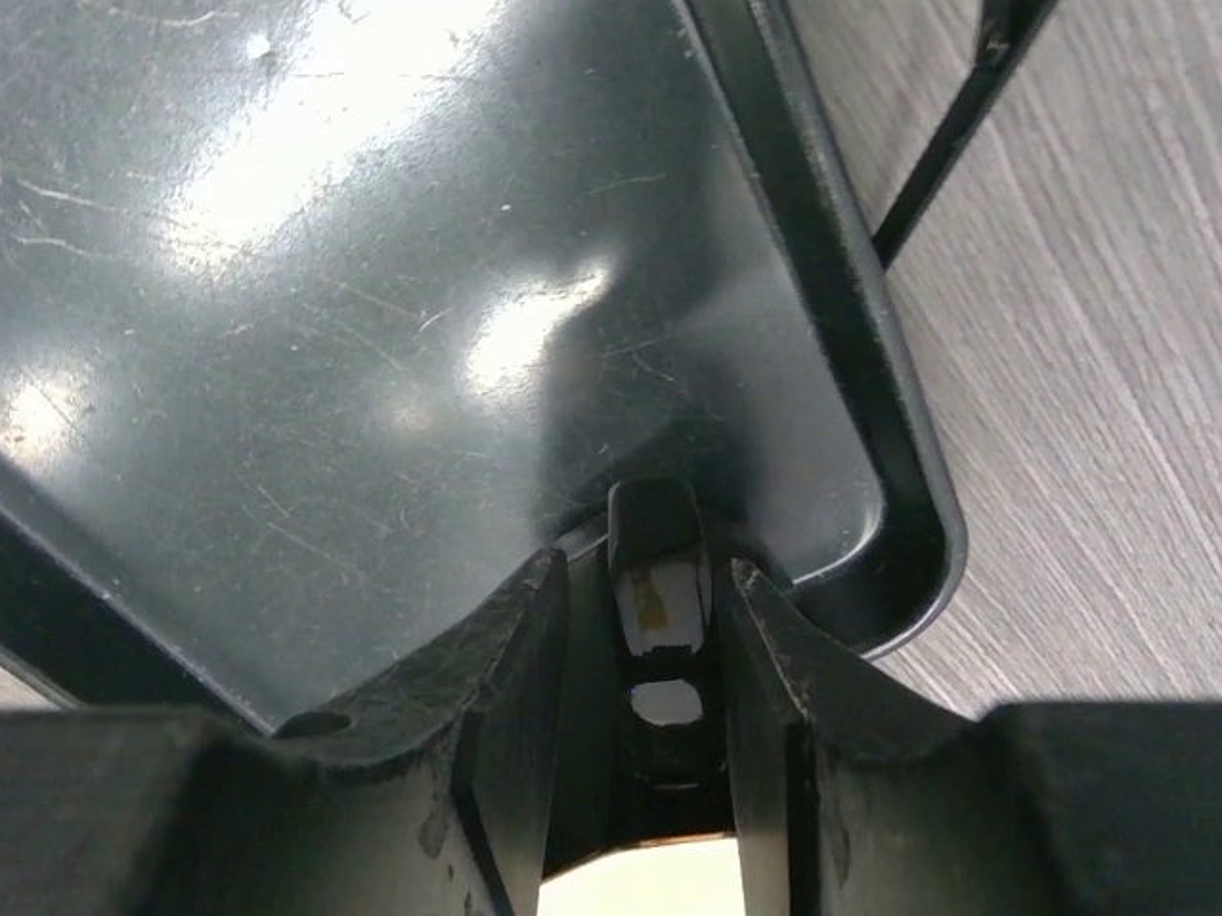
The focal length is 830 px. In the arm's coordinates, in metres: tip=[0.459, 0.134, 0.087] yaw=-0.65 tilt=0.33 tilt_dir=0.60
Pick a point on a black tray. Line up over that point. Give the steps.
Black tray: at (335, 274)
Spot straight below the gripper: (638, 561)
Error right in the picture ≈ -0.061 m
Error up in the picture ≈ 0.033 m
Picture right, in the arm's axes = (cos(yaw), sin(yaw)) = (cos(-0.65), sin(-0.65)) = (0.796, -0.605)
Picture up, in the arm's axes = (-sin(yaw), cos(yaw)) = (0.605, 0.796)
Move = error right * picture right + error up * picture up = -0.061 * (0.796, -0.605) + 0.033 * (0.605, 0.796) = (-0.029, 0.063) m
New position = tip + move = (0.459, 0.134) + (-0.029, 0.063) = (0.430, 0.197) m
Length of the move = sqrt((-0.029)^2 + 0.063^2) = 0.069 m
Lined up already (within 0.02 m)? 0.069 >= 0.02, so no
